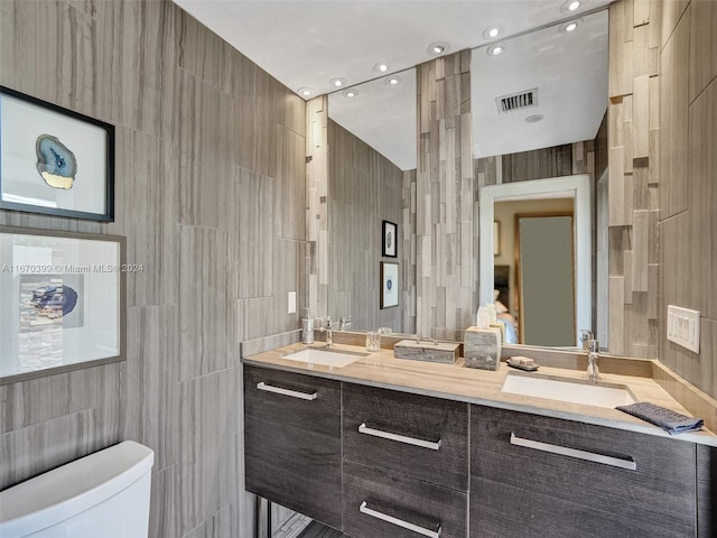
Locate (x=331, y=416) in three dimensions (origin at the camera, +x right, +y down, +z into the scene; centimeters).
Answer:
(-12, 62, 142)

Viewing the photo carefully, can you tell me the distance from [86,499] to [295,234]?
4.88 ft

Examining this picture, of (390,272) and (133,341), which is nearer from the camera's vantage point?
(133,341)

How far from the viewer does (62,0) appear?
1084mm

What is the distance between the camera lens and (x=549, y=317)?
1573mm

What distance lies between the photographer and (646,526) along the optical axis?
3.00 ft

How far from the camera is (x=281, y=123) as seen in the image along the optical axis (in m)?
2.00

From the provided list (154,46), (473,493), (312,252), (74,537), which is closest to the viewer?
(74,537)

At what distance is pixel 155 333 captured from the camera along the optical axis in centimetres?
133

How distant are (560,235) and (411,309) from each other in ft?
2.64

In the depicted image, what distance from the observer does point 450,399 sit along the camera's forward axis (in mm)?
1177

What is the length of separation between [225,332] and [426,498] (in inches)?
43.7

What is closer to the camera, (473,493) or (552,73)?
(473,493)

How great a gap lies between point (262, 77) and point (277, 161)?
17.5 inches

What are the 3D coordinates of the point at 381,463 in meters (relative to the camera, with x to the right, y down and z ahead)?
(0.09, 0.75, 1.30)

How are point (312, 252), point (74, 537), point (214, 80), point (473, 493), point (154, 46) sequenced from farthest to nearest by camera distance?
point (312, 252), point (214, 80), point (154, 46), point (473, 493), point (74, 537)

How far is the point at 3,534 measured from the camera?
788 mm

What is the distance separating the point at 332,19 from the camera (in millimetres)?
1503

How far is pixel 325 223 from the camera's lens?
212 cm

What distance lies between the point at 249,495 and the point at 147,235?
138cm

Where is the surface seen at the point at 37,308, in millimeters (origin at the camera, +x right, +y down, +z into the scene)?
(-959, 119, 1005)

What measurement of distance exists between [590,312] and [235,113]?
1.92 m

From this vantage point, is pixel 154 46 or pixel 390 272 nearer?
pixel 154 46
